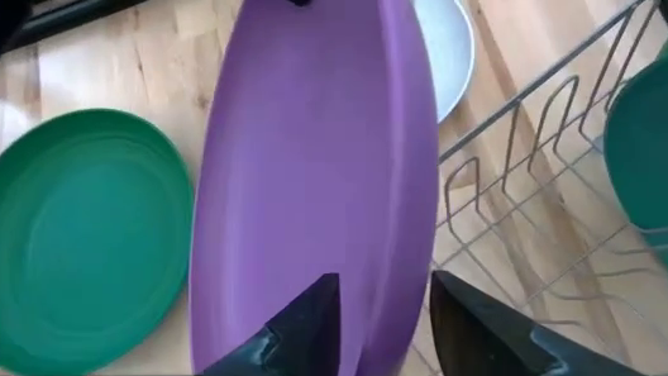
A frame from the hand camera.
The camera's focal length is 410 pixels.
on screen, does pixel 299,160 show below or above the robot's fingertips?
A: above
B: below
A

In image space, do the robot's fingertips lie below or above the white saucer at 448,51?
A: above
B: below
B

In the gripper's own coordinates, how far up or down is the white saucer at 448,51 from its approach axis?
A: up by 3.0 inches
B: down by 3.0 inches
A

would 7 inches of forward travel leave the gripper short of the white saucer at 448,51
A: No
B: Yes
B

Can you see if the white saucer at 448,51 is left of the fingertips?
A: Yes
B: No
B

